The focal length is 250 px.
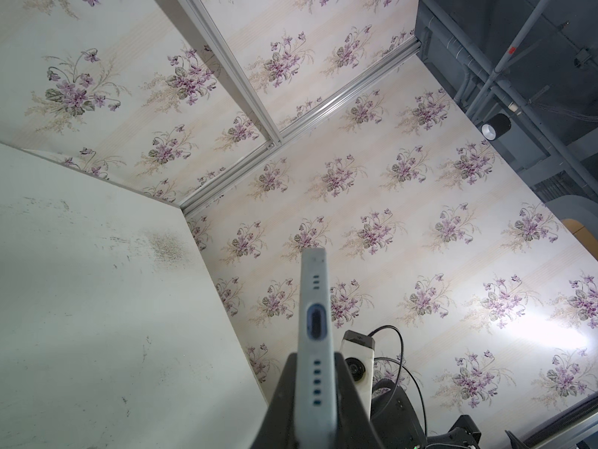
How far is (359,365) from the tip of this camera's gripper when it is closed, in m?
0.150

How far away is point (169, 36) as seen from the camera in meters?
0.494

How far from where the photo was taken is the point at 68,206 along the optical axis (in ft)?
1.599

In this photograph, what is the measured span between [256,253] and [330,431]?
80.6 centimetres

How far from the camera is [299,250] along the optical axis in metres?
0.824

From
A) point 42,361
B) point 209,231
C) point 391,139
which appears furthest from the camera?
point 209,231

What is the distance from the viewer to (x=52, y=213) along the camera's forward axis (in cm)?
45.2

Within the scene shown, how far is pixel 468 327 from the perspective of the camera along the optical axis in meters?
0.675

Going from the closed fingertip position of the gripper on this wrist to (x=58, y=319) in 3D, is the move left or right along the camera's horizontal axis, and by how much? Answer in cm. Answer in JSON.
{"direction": "left", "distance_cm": 33.7}

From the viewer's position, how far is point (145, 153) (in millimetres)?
666

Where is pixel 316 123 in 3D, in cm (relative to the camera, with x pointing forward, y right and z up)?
(86.9, 6.3, 32.8)

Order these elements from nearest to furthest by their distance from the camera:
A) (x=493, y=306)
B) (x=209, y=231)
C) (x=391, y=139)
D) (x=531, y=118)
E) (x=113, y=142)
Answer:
(x=113, y=142)
(x=493, y=306)
(x=391, y=139)
(x=209, y=231)
(x=531, y=118)

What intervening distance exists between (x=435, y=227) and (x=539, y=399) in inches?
18.65

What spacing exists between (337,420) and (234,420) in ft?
1.992

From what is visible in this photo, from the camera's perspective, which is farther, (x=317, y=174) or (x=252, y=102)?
(x=317, y=174)

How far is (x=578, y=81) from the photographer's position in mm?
2042

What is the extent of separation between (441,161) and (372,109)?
0.913 ft

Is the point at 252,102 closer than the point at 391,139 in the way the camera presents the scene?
Yes

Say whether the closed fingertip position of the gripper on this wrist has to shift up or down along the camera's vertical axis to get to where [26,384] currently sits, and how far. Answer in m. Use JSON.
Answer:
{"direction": "down", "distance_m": 0.120}

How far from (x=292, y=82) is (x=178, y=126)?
1.074ft

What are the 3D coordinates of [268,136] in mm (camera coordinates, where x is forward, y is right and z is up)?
(846, -100, 274)

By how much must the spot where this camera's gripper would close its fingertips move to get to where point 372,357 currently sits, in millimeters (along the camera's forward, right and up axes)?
(129, 60, -61)

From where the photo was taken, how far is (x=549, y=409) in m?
0.597

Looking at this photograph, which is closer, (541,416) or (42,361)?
(42,361)

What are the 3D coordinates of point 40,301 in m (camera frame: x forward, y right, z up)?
(0.367, -0.348, -0.098)

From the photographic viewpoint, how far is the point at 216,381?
22.28 inches

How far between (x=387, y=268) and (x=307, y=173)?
1.278 ft
